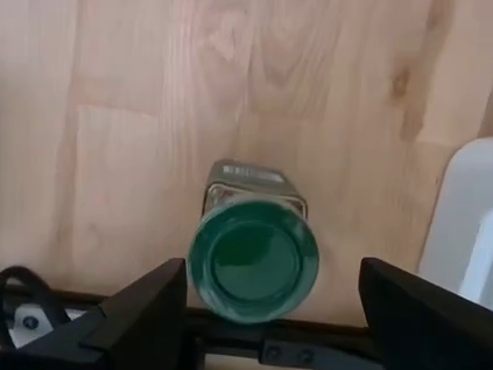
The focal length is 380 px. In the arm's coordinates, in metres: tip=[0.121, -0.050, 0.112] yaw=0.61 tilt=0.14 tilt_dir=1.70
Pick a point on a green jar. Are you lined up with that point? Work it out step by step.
Green jar: pixel (254, 258)
Spot straight below the gripper: (264, 263)
Error right in the picture ≈ -0.003 m
Error up in the picture ≈ 0.001 m
Picture right, in the arm's axes = (cos(yaw), sin(yaw)) = (cos(0.61), sin(0.61)) = (0.820, 0.573)
Picture up, in the arm's axes = (-sin(yaw), cos(yaw)) = (-0.573, 0.820)
Move = error right × picture right + error up × picture up = -0.003 × (0.820, 0.573) + 0.001 × (-0.573, 0.820) = (-0.003, -0.001) m
Target = tip + move = (0.121, -0.050) + (-0.003, -0.001) = (0.118, -0.051) m
Length of the move = √((-0.003)² + (-0.001)²) = 0.003 m
Lined up (within 0.02 m)? 0.003 < 0.02, so yes
